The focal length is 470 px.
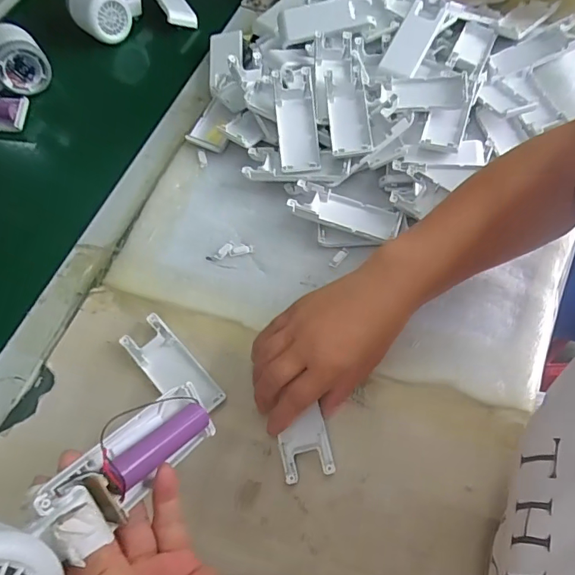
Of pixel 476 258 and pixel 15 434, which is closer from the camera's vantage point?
pixel 476 258

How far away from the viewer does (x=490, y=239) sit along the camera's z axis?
0.331m

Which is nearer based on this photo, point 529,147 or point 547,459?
point 547,459

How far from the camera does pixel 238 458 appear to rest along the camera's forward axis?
366 mm

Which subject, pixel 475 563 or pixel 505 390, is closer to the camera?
pixel 475 563

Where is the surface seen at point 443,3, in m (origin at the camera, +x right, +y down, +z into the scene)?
(0.171, -0.305, 0.524)

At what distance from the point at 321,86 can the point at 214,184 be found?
0.483ft

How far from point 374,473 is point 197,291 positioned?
224 millimetres

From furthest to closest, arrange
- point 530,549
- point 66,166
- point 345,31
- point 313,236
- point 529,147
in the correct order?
point 66,166
point 345,31
point 313,236
point 529,147
point 530,549

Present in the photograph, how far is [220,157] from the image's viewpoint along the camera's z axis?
0.505 meters

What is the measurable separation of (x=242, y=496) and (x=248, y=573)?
2.09 inches

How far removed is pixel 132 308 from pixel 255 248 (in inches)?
4.95

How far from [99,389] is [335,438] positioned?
0.674ft

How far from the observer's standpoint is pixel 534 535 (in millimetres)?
212

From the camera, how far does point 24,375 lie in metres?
0.414

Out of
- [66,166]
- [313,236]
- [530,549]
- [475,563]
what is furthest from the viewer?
[66,166]

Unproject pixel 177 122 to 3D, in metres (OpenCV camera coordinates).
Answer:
(-0.120, -0.180, 0.546)

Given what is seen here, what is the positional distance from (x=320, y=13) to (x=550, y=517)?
512mm

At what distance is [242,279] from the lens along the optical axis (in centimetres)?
44.4

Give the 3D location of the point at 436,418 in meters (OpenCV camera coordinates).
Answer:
(0.120, 0.107, 0.363)

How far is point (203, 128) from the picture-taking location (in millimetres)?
511

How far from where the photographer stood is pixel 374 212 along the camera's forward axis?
455mm

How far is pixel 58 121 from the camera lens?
616 mm
